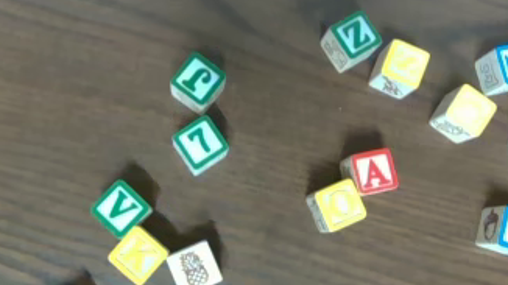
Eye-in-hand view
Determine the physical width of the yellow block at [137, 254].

Roughly 30 mm

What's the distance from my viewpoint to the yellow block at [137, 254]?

Roughly 343 mm

